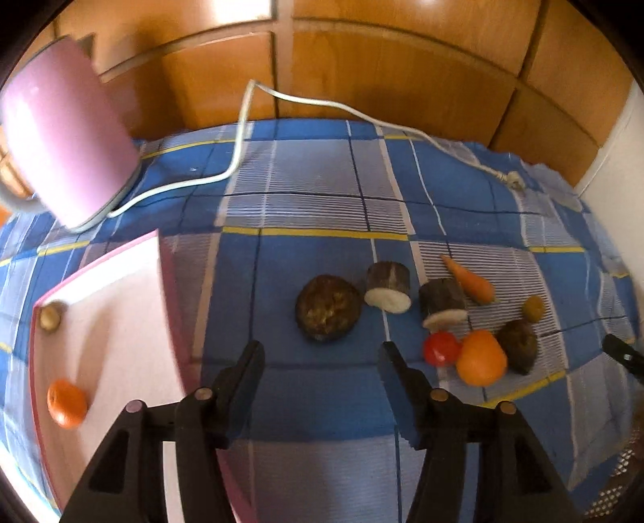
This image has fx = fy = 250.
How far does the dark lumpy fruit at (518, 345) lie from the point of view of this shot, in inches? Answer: 5.6 inches.
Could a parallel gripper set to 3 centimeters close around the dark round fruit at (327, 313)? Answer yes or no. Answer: No.
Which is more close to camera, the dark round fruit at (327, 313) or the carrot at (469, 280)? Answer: The dark round fruit.
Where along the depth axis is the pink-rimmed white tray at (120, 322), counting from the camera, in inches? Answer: 5.8 inches.
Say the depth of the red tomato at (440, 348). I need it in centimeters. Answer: 14.6 centimeters.
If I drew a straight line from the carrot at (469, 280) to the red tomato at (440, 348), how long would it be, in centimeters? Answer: 7.3 centimeters.
